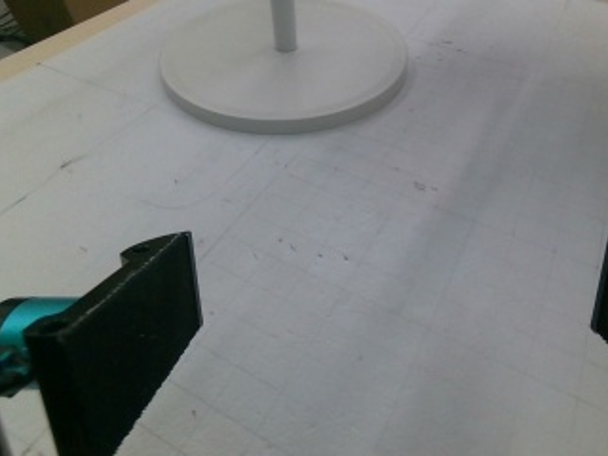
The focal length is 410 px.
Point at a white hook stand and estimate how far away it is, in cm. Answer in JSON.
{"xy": [308, 86], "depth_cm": 32.2}
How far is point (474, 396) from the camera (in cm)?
18.5
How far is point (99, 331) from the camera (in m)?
0.064
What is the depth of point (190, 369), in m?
0.188
